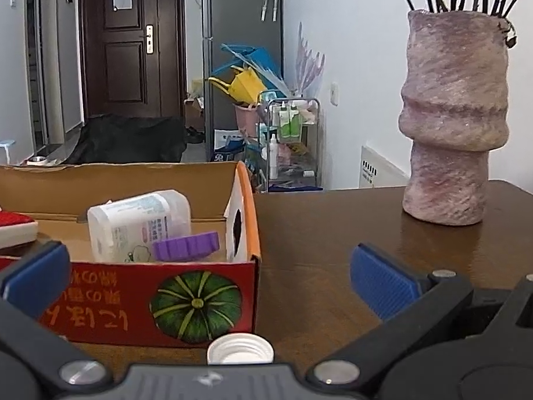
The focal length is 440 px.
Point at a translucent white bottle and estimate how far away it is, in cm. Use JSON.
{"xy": [124, 226], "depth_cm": 34.9}
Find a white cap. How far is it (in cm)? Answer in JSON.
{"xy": [240, 347], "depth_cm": 25.4}
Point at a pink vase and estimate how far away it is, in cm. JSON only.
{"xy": [454, 118], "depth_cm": 40.9}
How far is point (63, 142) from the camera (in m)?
3.951
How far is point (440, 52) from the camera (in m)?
0.406
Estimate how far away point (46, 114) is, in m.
3.795
